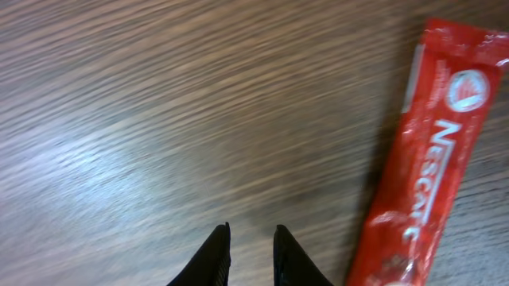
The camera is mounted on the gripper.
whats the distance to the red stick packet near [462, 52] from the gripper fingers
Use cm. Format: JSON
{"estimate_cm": 10.7}

